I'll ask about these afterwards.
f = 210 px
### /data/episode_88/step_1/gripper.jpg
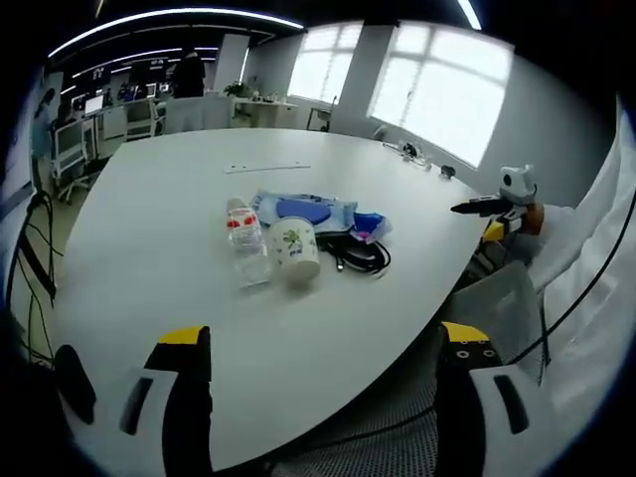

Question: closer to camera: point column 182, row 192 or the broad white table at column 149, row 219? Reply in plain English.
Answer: The broad white table at column 149, row 219, by the look of it.

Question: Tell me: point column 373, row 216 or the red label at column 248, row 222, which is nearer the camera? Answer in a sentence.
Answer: The red label at column 248, row 222 sits closer.

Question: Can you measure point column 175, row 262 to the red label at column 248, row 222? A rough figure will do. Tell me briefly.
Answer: Estimated: 0.14 meters.

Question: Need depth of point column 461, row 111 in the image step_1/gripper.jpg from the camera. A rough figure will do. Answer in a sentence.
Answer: Its depth is about 1.70 meters.

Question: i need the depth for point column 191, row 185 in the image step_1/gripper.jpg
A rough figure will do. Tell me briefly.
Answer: About 0.43 meters.

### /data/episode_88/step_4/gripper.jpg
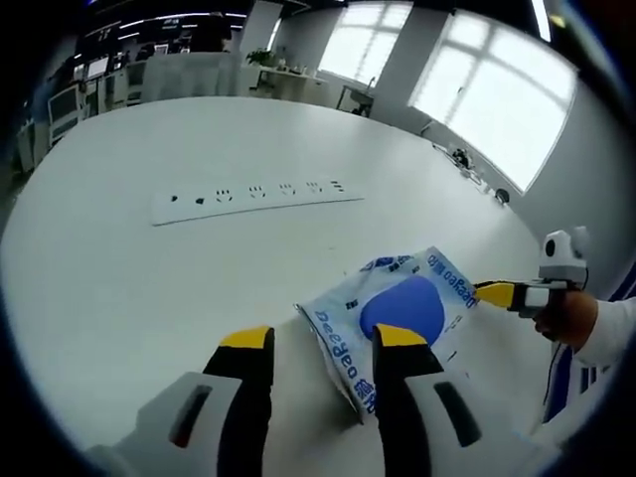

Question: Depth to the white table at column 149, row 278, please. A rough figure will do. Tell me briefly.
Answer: Maybe 0.13 meters.

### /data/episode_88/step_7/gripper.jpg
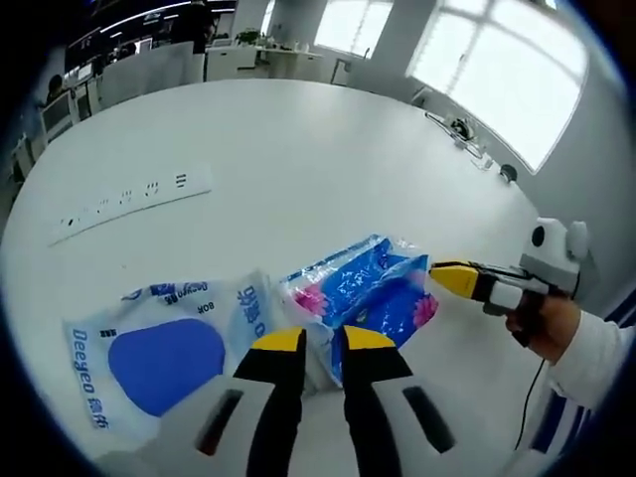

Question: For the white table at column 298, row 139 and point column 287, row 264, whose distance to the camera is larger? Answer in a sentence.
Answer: My answer is the white table at column 298, row 139.

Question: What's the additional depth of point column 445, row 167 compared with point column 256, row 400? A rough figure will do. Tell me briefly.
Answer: About 0.42 meters.

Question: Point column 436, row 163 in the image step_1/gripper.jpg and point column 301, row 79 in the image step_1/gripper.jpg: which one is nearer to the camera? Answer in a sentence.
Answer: It looks like point column 436, row 163 in the image step_1/gripper.jpg is nearer.

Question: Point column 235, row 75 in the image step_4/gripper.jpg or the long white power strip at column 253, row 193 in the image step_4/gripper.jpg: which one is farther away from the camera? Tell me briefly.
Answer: Looks like point column 235, row 75 in the image step_4/gripper.jpg.

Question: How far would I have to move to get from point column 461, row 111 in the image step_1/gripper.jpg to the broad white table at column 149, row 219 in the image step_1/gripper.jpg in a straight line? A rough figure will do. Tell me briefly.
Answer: About 2.76 meters, straight-line.

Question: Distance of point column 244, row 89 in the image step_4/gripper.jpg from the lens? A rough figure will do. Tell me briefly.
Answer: About 2.11 meters from the camera.

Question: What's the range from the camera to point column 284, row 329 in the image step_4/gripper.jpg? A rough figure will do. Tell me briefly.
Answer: Somewhere near 0.15 meters.

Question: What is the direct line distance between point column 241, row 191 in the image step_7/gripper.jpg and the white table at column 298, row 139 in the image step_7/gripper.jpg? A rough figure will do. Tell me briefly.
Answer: Roughly 0.16 meters.

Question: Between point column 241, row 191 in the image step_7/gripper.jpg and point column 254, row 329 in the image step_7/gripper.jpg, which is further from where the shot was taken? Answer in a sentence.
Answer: Point column 241, row 191 in the image step_7/gripper.jpg is further.

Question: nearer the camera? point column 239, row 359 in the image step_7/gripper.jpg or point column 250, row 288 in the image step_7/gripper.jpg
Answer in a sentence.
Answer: Point column 239, row 359 in the image step_7/gripper.jpg is the nearer one.

